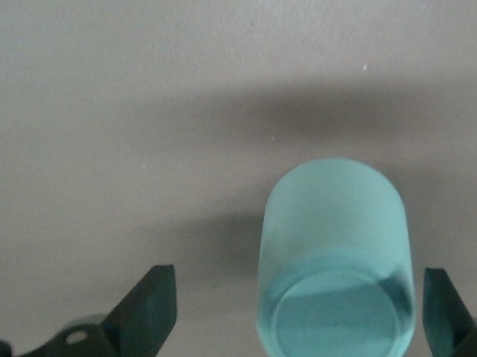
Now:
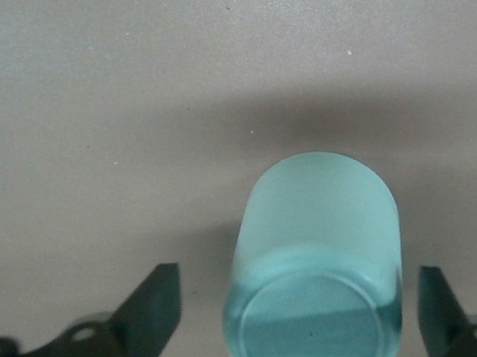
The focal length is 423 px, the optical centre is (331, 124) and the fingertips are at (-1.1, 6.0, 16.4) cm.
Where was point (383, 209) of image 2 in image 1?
[395, 210]
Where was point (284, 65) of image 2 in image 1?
[304, 77]
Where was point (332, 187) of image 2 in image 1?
[350, 192]
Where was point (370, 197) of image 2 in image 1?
[384, 199]
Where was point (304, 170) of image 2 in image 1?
[320, 177]
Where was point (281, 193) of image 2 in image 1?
[304, 197]
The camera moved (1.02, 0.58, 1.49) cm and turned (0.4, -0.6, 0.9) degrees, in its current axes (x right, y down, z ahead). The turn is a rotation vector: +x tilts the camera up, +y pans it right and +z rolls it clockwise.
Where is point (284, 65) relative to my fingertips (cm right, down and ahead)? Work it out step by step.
Same point in image 1: (304, 77)
Lens distortion: small
Corrected for the turn = (304, 77) rotated by (-0.4, 0.6, -0.9) degrees = (308, 80)
Disparity in x = 308 - 284 = 24 px
Pixels from centre = 308 - 331 = -23 px
Depth = (focal length * move right - pixels from centre * move ahead) / disparity = (423 * 1.02 - (-23) * 1.49) / 24 = (431.46 - (-34.27)) / 24 = 465.73 / 24 = 19.4 cm
Right of the camera = (x - centre x) * depth / focal length = (284 - 331) * 19.4 / 423 = -2.2 cm
Down from the camera = (y - centre y) * depth / focal length = (65 - 124) * 19.4 / 423 = -2.7 cm
Offset = (right, down, depth) - fingertips = (-2.2, -2.7, 19.4) - (-1.1, 6.0, 16.4) = (-1.1, -8.7, 3.0) cm
Would the fingertips close on that exact spot? no
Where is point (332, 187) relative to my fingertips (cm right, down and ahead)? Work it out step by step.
Same point in image 1: (350, 192)
Lens distortion: small
Corrected for the turn = (350, 192) rotated by (-0.4, 0.6, -0.9) degrees = (356, 195)
Disparity in x = 356 - 332 = 24 px
Pixels from centre = 356 - 331 = 25 px
Depth = (focal length * move right - pixels from centre * move ahead) / disparity = (423 * 1.02 - 25 * 1.49) / 24 = (431.46 - 37.25) / 24 = 394.21 / 24 = 16.4 cm
Right of the camera = (x - centre x) * depth / focal length = (332 - 331) * 16.4 / 423 = 0.0 cm
Down from the camera = (y - centre y) * depth / focal length = (187 - 124) * 16.4 / 423 = 2.4 cm
Offset = (right, down, depth) - fingertips = (0.0, 2.4, 16.4) - (-1.1, 6.0, 16.4) = (1.1, -3.6, 0.0) cm
Would the fingertips close on that exact spot? no
